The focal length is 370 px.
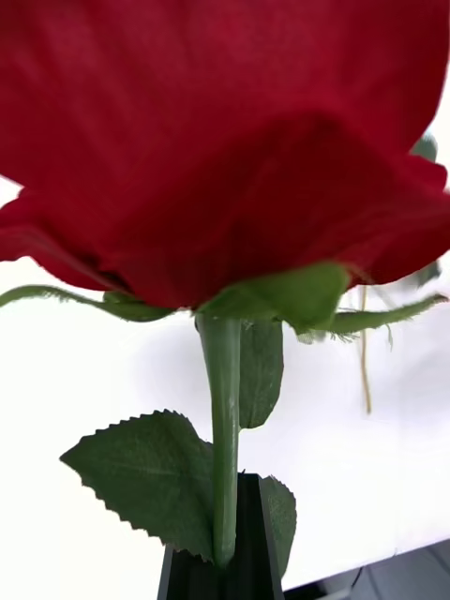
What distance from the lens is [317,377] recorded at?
15.93 inches

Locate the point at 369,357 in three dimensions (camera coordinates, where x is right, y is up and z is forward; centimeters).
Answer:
(16.8, -6.6, 42.0)

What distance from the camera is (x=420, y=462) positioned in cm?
46.3

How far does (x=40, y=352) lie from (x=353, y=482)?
380 millimetres

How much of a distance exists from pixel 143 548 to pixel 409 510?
1.100 feet

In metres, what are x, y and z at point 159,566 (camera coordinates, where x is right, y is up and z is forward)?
(-0.066, -0.281, 0.383)

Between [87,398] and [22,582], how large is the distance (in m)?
0.189

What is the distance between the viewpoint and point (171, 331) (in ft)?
1.157

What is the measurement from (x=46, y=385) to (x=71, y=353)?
36mm

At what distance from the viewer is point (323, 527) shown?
1.426 feet

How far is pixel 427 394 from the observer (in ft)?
1.479

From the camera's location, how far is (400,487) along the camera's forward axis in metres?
0.460

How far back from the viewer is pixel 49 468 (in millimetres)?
340

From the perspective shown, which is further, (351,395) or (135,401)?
(351,395)

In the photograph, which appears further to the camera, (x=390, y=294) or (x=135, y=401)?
(x=390, y=294)

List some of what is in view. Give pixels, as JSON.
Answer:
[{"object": "bloom", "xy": [225, 142]}]

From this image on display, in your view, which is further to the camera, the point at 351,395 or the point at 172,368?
the point at 351,395

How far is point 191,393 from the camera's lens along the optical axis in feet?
1.205
